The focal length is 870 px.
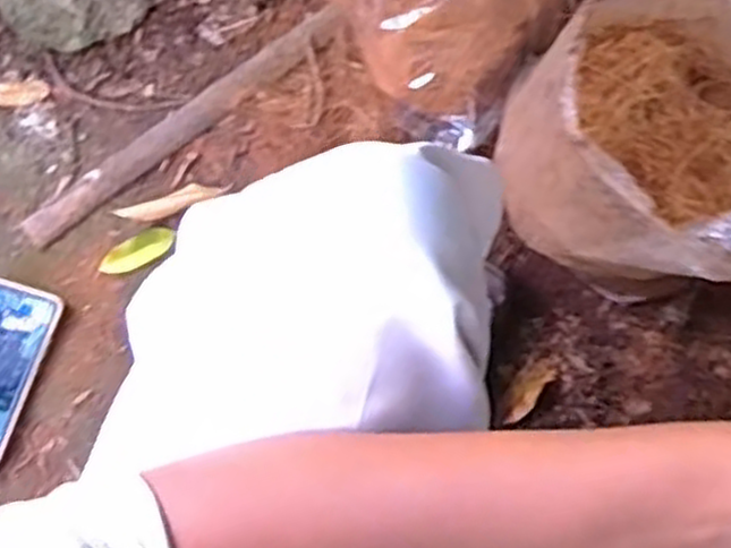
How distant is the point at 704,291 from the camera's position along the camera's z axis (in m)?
0.821

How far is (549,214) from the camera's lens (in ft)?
2.178

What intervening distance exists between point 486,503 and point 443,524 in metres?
0.018

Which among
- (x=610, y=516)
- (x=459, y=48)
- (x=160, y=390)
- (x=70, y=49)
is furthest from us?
(x=70, y=49)

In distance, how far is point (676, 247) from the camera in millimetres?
596

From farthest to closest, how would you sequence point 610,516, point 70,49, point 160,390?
1. point 70,49
2. point 160,390
3. point 610,516

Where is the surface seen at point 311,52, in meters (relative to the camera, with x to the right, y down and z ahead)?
(-0.058, -0.236, 0.909)

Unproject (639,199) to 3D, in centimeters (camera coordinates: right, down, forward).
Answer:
(18.5, -5.0, 58.0)

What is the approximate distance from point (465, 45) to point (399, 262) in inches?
19.57

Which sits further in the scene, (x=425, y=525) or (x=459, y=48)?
(x=459, y=48)

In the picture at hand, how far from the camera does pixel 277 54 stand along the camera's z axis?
0.909 metres

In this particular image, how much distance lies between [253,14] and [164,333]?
24.48 inches

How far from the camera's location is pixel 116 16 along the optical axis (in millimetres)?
887

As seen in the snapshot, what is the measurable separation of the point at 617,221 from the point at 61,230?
537 millimetres

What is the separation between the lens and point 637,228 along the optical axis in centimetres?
61.9

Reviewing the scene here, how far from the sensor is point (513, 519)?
32.7cm

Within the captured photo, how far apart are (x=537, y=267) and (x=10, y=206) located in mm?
530

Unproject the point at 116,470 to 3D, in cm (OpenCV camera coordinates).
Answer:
(-9.9, 7.8, 34.9)

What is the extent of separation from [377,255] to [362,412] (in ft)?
0.215

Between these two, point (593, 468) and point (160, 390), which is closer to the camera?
point (593, 468)

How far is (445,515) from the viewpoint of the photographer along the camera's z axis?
33.0 centimetres

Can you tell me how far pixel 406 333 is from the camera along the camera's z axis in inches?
13.81
